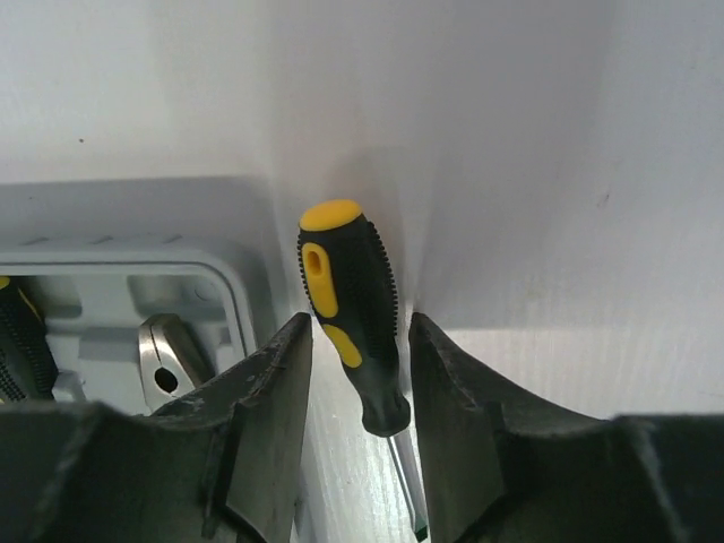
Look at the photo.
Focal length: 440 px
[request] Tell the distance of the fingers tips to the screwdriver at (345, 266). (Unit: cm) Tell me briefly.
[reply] Around 3.3cm, I'd say.
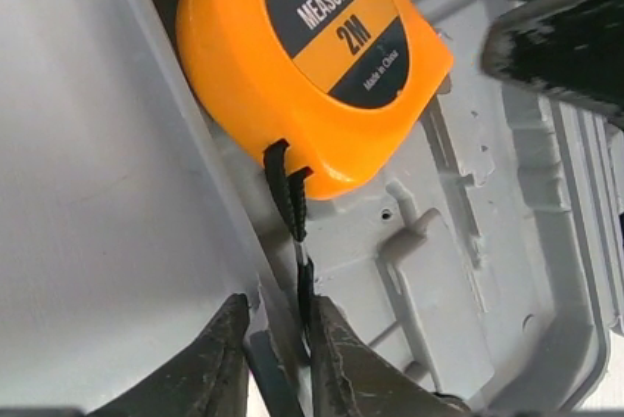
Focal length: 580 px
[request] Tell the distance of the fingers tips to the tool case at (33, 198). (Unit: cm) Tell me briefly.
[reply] Around 6.5cm, I'd say.
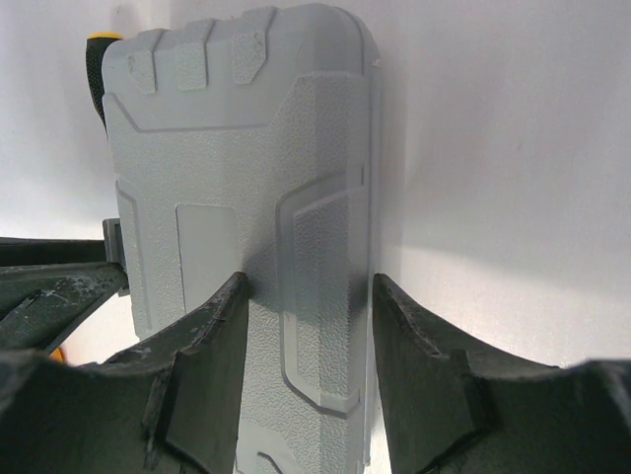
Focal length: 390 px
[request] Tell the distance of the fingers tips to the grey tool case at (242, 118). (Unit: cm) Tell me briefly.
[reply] Around 6.5cm, I'd say.
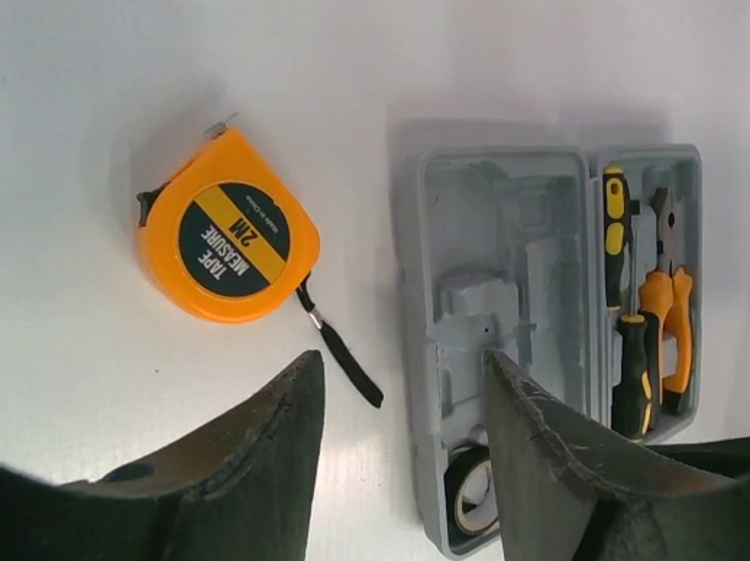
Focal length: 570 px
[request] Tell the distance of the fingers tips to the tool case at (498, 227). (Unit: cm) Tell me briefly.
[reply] Around 16.6cm, I'd say.
